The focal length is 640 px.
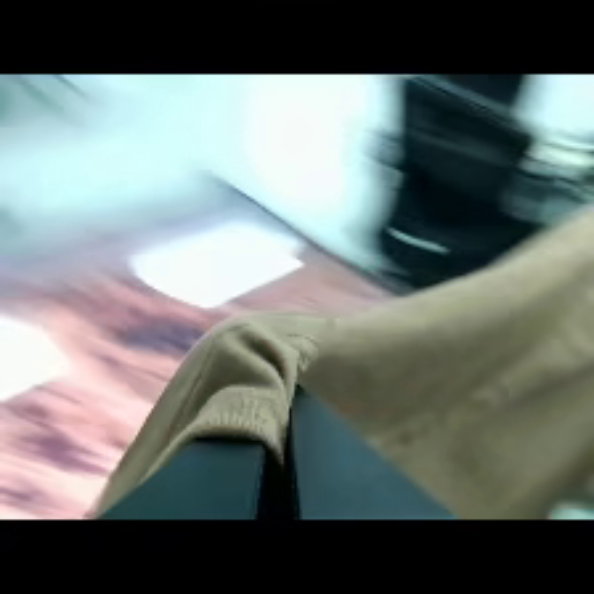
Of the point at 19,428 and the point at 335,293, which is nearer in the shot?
the point at 19,428

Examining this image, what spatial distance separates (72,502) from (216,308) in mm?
422

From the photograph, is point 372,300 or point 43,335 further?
point 372,300

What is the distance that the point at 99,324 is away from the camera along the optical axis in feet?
3.171

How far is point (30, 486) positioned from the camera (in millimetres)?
731

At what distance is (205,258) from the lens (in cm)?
117.9

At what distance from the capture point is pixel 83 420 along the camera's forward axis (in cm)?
82.6

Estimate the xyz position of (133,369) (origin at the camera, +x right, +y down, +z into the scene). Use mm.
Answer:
(-206, 90, 917)

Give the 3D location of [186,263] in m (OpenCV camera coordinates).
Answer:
(-0.162, -0.078, 1.149)

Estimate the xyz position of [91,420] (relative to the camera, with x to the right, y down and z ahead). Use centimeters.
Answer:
(-24.1, 14.8, 82.9)

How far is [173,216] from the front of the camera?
1.265m

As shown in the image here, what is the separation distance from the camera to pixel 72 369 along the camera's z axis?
0.886m

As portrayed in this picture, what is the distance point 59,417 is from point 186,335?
0.250m

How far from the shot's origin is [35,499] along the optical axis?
726mm

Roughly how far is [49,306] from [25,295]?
0.041 m

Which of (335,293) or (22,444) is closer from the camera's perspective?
(22,444)

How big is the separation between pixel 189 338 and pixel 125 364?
11.9 centimetres

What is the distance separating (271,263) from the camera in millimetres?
1231

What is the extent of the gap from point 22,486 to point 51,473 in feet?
0.121

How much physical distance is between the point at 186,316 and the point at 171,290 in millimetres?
67

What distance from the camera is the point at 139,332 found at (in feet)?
3.209
